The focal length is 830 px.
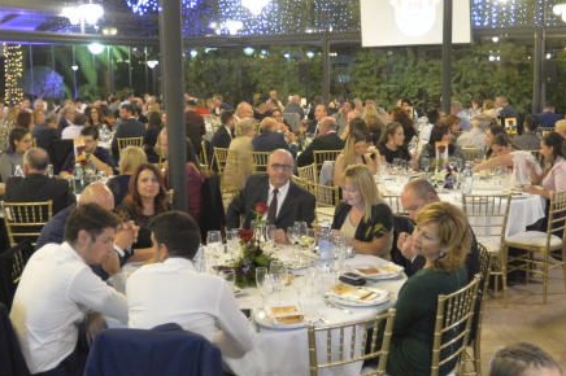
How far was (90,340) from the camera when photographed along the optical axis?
416cm

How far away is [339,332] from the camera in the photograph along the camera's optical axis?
3902mm

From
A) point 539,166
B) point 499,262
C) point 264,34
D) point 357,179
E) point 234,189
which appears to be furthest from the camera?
point 264,34

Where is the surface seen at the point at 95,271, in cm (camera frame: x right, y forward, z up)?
(-106, 485, -48)

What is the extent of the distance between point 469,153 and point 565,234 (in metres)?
3.23

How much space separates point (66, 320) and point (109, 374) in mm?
843

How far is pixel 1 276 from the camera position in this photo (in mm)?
5042

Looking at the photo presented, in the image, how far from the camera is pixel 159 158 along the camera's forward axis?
10.0m

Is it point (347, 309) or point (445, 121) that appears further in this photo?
point (445, 121)

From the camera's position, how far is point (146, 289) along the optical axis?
362 cm

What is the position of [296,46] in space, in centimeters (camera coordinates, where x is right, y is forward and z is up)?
(36, 2034, 341)

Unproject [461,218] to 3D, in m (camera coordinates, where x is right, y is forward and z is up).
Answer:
(0.88, 4.02, -0.15)

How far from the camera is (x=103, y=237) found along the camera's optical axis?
13.1 feet

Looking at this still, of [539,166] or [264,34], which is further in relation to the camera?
[264,34]

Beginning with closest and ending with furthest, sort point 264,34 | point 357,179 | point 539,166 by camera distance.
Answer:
point 357,179
point 539,166
point 264,34

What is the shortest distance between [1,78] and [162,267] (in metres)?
16.4

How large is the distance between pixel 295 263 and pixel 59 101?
1637 cm

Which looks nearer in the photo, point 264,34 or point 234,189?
point 234,189

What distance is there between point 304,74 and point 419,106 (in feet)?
11.1

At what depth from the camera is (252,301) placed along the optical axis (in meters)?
4.21

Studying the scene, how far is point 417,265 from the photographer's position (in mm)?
5201

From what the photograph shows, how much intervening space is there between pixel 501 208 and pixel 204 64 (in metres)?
15.4

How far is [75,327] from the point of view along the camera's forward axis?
13.3 ft
